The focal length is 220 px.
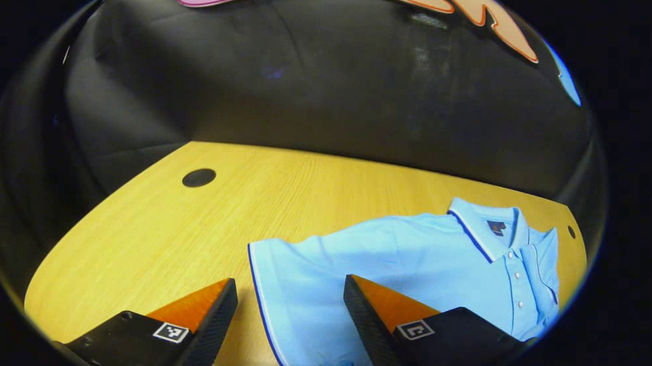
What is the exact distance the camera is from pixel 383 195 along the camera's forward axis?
9.94 inches

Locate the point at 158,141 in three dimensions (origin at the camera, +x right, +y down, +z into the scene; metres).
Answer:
(-0.340, -0.106, 0.327)

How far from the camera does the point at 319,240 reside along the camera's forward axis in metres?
0.18

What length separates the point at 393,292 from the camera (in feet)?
0.37

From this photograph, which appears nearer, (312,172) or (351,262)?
(351,262)

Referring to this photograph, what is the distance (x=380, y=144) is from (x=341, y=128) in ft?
0.23

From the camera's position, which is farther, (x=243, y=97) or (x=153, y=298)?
(x=243, y=97)

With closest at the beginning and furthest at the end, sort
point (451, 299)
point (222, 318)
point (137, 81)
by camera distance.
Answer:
point (222, 318) < point (451, 299) < point (137, 81)

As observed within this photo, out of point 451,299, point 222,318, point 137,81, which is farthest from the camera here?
point 137,81

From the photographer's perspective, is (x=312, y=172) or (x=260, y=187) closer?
(x=260, y=187)

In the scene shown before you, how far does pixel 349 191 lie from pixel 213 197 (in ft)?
0.52

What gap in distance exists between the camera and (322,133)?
32.2 centimetres

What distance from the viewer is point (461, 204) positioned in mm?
226

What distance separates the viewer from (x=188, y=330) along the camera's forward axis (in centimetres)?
5.5

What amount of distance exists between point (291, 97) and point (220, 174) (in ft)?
0.53

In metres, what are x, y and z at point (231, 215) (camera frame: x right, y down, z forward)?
(-0.095, 0.037, 0.194)

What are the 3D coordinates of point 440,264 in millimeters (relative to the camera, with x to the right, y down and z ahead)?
(105, 79, 154)

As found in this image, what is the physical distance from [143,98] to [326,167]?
0.39 meters

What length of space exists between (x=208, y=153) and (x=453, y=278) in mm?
386

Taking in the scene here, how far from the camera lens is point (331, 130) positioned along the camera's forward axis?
1.039 ft

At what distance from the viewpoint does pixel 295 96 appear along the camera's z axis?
0.28 m

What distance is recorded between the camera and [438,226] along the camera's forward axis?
7.59 inches

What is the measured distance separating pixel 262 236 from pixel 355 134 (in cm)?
22.3
